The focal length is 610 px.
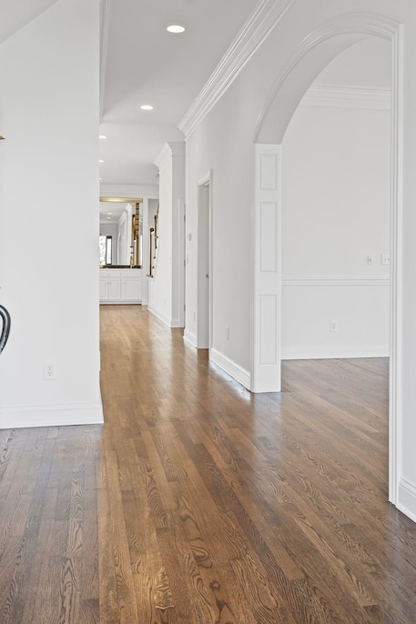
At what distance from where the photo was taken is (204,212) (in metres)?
7.59

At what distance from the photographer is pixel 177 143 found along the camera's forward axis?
30.2 feet

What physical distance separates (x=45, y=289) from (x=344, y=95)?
4.15 m

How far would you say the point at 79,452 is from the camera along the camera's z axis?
11.5ft

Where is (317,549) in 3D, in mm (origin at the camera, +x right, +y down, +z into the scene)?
(407, 885, 2298)

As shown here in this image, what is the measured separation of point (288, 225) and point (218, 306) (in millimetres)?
1143

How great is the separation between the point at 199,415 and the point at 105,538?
198cm

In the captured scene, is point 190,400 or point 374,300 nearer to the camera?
point 190,400

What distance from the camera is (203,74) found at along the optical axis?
19.9 feet

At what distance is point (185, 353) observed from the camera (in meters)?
7.34

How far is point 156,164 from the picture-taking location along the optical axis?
1133 cm

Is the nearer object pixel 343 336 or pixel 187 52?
pixel 187 52

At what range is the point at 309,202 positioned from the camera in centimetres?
657

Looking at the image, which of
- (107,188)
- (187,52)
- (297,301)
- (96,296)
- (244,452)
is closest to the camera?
(244,452)

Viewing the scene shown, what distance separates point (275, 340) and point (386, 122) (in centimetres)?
312

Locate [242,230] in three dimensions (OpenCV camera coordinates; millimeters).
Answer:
(309, -726, 5451)

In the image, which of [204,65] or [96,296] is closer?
[96,296]

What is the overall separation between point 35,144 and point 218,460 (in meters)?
2.30

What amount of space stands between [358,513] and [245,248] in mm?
3120

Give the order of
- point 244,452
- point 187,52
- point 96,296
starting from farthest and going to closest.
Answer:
point 187,52 → point 96,296 → point 244,452

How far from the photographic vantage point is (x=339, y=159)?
261 inches

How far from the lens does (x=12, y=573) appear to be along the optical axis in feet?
6.97

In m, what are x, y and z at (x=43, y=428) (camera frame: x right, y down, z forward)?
(-1.07, 0.76, 4.02)
